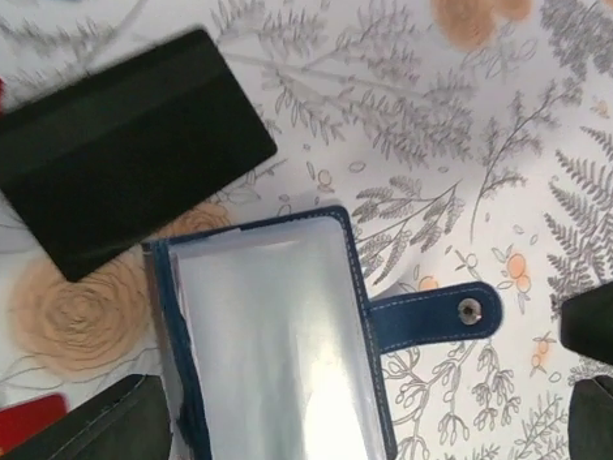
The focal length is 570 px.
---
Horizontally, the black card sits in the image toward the left.
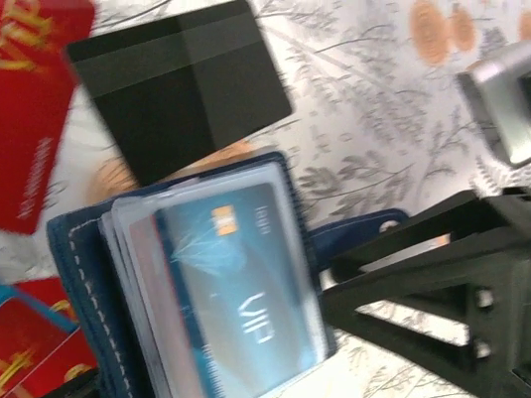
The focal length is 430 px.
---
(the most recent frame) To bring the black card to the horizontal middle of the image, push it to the right.
